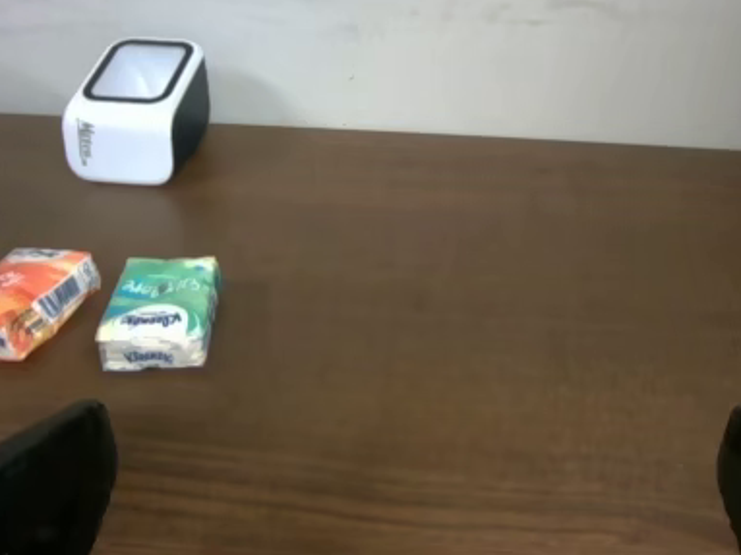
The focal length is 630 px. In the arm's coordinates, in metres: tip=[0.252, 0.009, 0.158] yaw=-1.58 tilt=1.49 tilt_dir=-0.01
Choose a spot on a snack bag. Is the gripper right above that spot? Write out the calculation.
Snack bag: pixel (8, 312)
Going straight down, the gripper lands: below the image
Gap right in the image ≈ -0.212 m
Gap up in the image ≈ 0.193 m
Image right, in the arm's axes = (cos(yaw), sin(yaw)) = (cos(-1.58), sin(-1.58)) = (-0.009, -1.000)
Image up, in the arm's axes = (-sin(yaw), cos(yaw)) = (1.000, -0.009)
Move = gap right × image right + gap up × image up = -0.212 × (-0.009, -1.000) + 0.193 × (1.000, -0.009) = (0.195, 0.210) m
Goal = tip + move = (0.252, 0.009) + (0.195, 0.210) = (0.447, 0.219) m
Distance to move = √(0.195² + 0.210²) = 0.287 m
Lined up (within 0.02 m)? 0.287 ≥ 0.02, so no
